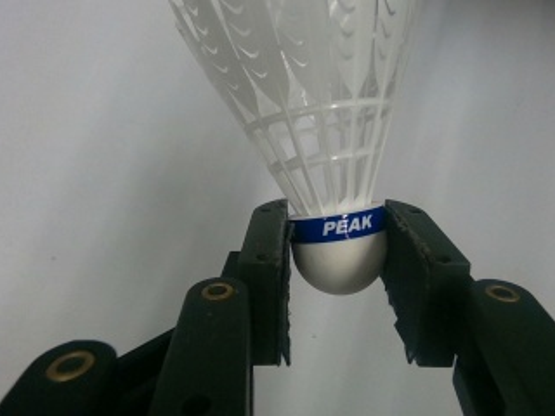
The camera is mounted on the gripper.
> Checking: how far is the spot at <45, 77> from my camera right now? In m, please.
0.210 m
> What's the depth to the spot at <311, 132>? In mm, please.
73 mm
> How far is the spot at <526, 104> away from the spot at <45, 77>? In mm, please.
267 mm
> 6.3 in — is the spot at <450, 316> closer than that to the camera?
Yes
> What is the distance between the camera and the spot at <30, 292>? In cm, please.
17.9 cm
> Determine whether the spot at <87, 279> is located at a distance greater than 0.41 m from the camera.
No
